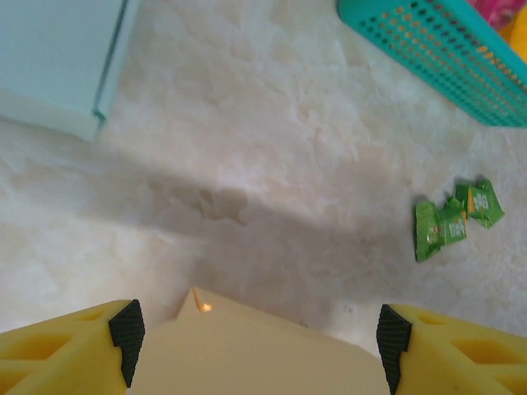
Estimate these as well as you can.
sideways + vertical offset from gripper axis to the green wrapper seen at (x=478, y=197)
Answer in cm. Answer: right 26.6 centimeters / down 9.7 centimeters
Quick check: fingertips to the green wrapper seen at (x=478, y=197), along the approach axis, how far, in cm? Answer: 28.5 centimeters
